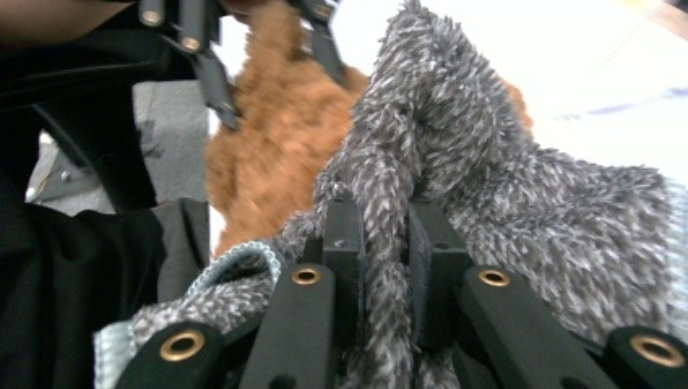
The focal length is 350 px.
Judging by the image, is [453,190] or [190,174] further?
[190,174]

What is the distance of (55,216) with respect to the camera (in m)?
0.34

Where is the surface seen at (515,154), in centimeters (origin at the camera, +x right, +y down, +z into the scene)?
(5.5, -1.3, 11.2)

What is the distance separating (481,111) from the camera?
0.10m

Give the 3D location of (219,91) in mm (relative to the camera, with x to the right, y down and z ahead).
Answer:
(-61, -51, 174)

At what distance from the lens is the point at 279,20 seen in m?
0.19

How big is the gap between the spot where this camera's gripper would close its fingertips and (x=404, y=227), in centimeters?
2.4

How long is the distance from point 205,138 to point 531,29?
1.21m

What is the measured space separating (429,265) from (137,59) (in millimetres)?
408

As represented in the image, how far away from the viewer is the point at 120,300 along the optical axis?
1.015 feet

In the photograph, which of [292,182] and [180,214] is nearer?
[292,182]

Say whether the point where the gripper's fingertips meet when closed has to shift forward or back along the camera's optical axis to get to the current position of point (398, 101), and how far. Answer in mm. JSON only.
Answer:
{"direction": "back", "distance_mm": 20}

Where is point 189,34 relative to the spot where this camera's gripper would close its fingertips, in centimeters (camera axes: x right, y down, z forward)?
(-8.6, -8.6, 6.2)

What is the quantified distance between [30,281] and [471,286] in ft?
1.06

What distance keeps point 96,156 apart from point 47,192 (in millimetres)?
1038

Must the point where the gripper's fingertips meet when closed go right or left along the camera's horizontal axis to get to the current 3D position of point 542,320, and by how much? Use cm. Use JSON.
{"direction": "right", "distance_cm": 2.3}

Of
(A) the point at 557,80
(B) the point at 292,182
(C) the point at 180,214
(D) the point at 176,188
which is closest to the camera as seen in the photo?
(B) the point at 292,182

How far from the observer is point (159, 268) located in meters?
0.35

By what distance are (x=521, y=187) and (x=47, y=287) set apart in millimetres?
332

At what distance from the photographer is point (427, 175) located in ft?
0.34

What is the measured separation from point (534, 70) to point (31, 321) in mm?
485

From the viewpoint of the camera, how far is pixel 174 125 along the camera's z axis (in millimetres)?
1423

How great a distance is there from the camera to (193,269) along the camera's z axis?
1.148ft

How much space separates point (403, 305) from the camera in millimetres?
81

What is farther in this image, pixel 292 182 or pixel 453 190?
pixel 292 182

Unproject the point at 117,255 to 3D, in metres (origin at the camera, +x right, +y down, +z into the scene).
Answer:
(-0.217, 0.059, 0.336)

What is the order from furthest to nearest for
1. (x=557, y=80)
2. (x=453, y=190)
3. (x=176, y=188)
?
(x=176, y=188)
(x=557, y=80)
(x=453, y=190)
